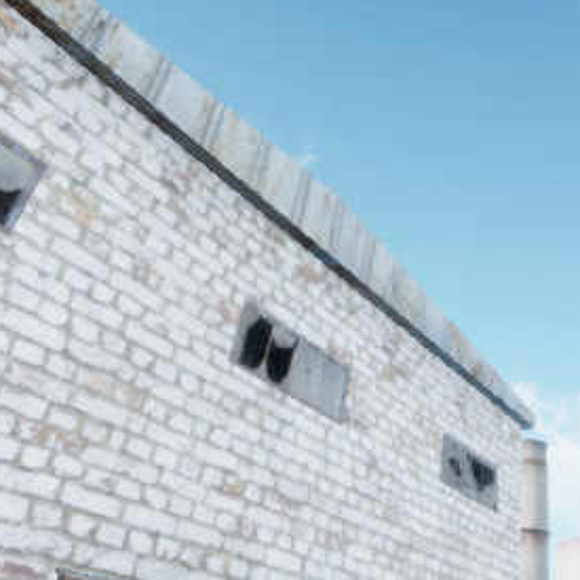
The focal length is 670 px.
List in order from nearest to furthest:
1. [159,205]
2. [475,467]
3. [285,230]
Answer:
1. [159,205]
2. [285,230]
3. [475,467]

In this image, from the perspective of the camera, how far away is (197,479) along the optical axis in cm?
977

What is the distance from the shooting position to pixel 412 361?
14.5 m

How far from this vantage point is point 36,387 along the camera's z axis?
8.33 m

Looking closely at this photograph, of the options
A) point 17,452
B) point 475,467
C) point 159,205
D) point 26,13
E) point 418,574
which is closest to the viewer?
point 17,452

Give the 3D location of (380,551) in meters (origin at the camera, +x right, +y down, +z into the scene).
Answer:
(1.74, 4.59, 12.54)

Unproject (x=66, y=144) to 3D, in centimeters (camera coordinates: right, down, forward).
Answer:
(-269, -188, 904)

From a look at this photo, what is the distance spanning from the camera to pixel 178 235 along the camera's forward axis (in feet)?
33.3

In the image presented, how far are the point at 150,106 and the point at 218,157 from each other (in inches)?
50.2

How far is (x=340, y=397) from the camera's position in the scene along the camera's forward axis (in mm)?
12522

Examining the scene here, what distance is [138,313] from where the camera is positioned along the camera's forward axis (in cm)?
946

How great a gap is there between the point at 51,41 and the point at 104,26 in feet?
2.28

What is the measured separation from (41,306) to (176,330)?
1.91 m

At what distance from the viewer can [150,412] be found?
369 inches

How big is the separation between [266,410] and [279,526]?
1.69m

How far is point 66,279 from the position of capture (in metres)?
8.77

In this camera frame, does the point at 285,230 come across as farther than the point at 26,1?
Yes

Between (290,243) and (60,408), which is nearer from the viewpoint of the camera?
(60,408)

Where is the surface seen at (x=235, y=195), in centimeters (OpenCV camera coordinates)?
(-79, -158, 1118)

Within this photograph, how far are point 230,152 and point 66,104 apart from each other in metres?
2.55

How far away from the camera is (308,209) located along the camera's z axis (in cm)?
1210

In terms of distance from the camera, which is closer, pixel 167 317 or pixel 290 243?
pixel 167 317

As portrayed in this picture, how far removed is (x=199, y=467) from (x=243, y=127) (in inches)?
204
